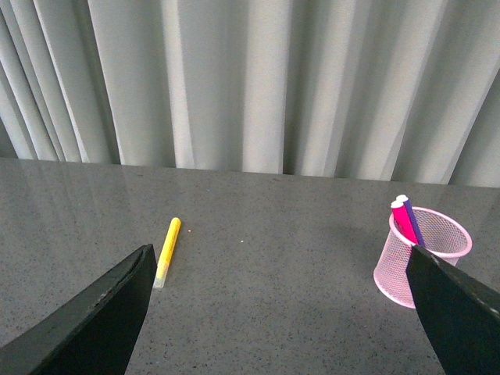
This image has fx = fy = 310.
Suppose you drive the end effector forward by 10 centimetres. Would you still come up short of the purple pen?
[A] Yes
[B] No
A
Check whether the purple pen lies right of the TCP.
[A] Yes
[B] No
A
